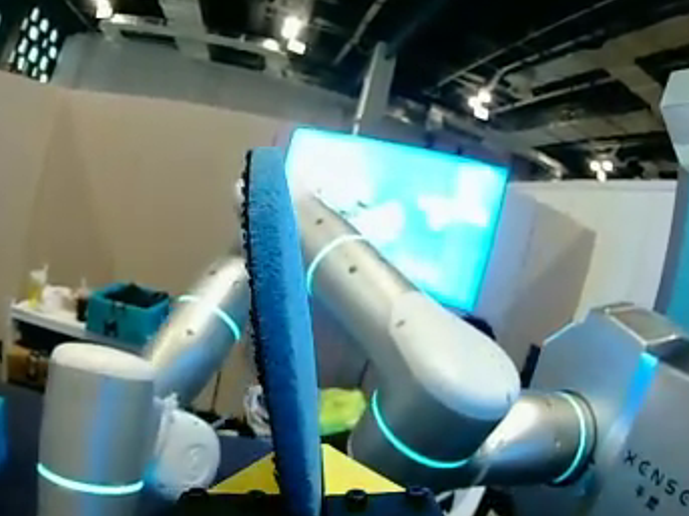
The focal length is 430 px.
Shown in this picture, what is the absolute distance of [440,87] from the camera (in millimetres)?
6717

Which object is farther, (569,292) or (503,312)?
(569,292)

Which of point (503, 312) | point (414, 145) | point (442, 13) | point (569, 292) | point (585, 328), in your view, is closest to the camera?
point (585, 328)

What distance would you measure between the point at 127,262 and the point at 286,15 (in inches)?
189.12

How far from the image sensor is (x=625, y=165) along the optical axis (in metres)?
6.289

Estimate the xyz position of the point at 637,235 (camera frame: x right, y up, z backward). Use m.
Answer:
(2.008, 0.183, -2.400)

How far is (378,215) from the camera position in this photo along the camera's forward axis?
1928 mm

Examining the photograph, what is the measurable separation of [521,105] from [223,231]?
6.060 metres

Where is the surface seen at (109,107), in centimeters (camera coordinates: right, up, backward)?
(-143.0, 96.3, -222.8)

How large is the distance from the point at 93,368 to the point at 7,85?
2629 millimetres

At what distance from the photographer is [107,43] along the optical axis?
6340 mm

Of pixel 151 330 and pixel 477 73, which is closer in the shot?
pixel 151 330

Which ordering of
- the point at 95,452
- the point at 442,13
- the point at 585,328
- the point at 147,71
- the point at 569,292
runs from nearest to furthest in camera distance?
the point at 95,452 → the point at 585,328 → the point at 569,292 → the point at 442,13 → the point at 147,71

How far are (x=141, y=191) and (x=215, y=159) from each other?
1.622 ft

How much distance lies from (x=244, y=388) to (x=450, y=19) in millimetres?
5121

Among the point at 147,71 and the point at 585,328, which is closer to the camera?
the point at 585,328

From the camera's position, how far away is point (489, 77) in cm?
604.7

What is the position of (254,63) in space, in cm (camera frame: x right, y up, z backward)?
(-153.6, 348.4, -686.9)

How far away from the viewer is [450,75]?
20.317 feet

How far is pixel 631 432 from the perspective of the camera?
321mm

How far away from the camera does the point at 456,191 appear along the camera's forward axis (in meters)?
1.792

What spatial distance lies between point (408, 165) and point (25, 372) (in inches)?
79.32

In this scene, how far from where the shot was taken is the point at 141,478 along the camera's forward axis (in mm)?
304
